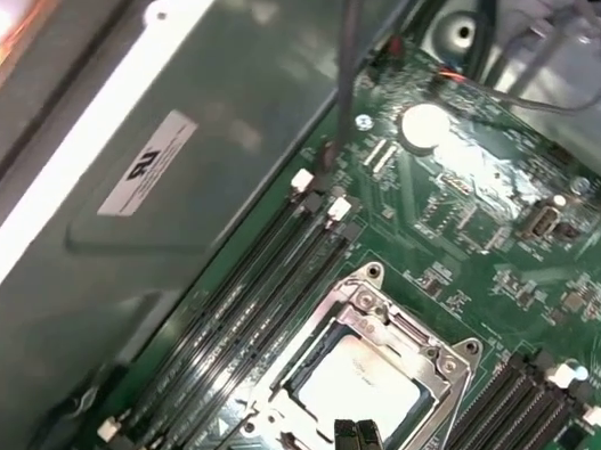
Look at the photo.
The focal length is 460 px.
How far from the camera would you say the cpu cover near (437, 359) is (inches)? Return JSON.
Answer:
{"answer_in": 7.8}
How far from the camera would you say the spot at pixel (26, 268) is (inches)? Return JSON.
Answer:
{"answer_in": 3.7}
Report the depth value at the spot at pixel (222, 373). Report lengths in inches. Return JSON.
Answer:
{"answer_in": 8.3}
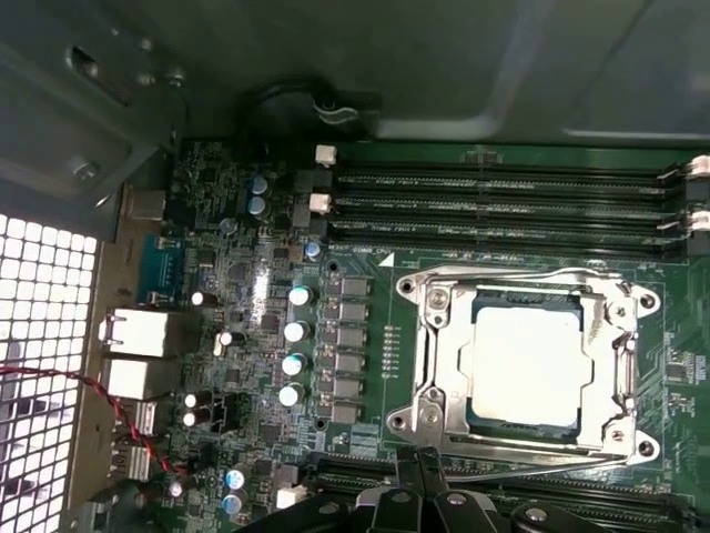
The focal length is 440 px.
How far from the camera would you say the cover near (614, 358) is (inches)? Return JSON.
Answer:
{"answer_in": 6.5}
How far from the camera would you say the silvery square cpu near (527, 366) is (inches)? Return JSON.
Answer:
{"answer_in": 6.6}
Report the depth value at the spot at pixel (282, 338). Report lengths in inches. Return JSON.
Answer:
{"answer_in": 7.5}
